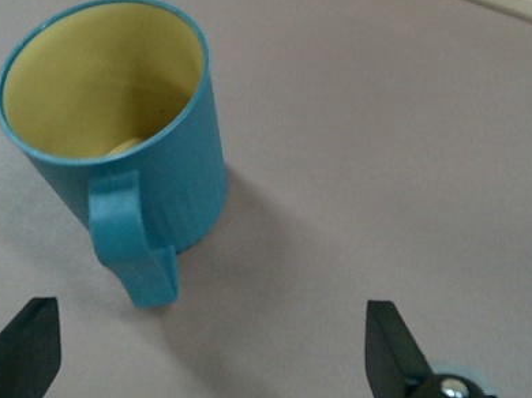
Please say if the cup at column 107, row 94 is on the left or right of the tool.
(A) right
(B) left
Answer:
B
Along the line the hand is pointing, how far ahead of the fingertips does the cup lie?
(A) 4 inches
(B) 6 inches
Answer:
A
Need the vertical delta between the gripper's pointing axis and the cup in end-effector coordinates.
(A) down 3 inches
(B) up 3 inches
Answer:
B
